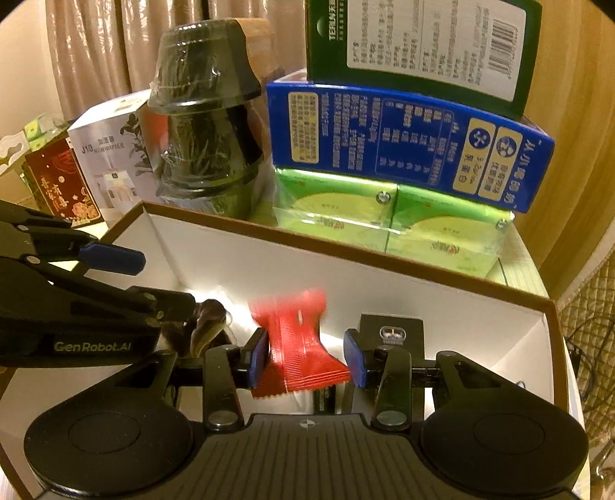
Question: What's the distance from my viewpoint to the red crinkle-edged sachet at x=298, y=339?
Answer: Looking through the camera, the red crinkle-edged sachet at x=298, y=339 is about 13.0 centimeters away.

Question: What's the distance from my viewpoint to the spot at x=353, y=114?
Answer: Looking through the camera, the spot at x=353, y=114 is about 22.6 centimeters away.

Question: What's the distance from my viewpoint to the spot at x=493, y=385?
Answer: Looking through the camera, the spot at x=493, y=385 is about 6.5 centimeters away.

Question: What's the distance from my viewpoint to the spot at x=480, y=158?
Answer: Looking through the camera, the spot at x=480, y=158 is about 21.4 centimeters away.

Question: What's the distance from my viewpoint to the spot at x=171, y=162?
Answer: Looking through the camera, the spot at x=171, y=162 is about 28.1 centimeters away.

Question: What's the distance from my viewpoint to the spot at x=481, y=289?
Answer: Looking through the camera, the spot at x=481, y=289 is about 15.7 centimeters away.

